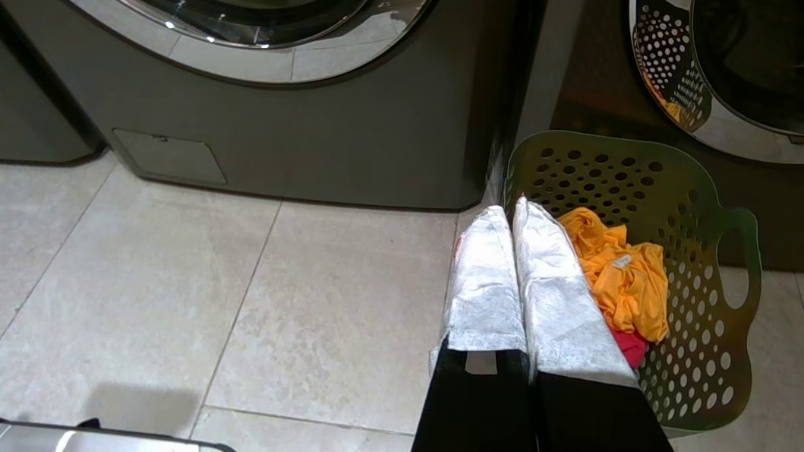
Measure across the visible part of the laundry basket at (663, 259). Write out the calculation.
Actual size ≈ 37.4 cm
Opposite edges: (572, 132), (751, 381)
Size in pixels = √((751 − 572)² + (381 − 132)²) = 307 px
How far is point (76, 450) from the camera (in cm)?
46.2
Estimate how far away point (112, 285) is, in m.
0.83
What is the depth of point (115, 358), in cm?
75.9
